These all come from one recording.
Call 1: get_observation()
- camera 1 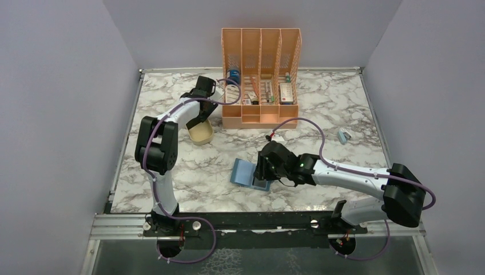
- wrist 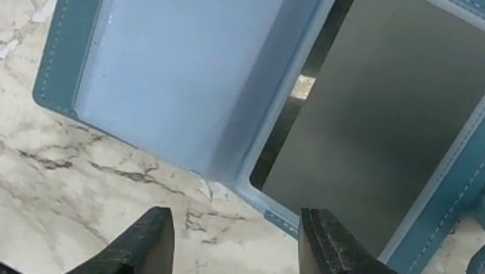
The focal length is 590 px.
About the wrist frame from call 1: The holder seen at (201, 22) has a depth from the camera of 7.7 inches.
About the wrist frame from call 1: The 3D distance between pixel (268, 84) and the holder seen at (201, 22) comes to 1.2 inches.
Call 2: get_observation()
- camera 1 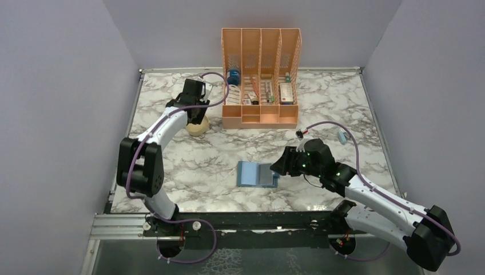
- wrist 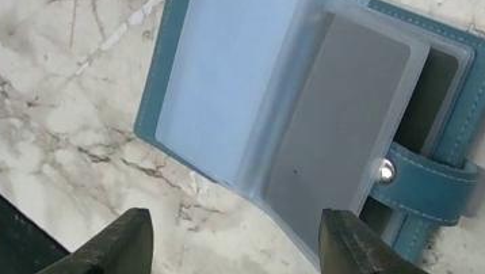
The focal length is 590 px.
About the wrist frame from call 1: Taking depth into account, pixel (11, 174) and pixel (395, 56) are 7.5 inches apart.
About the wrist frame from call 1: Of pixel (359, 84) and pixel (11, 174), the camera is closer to pixel (359, 84).
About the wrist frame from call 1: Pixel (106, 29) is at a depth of 8.1 inches.
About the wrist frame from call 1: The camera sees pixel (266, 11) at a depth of 7.4 inches.
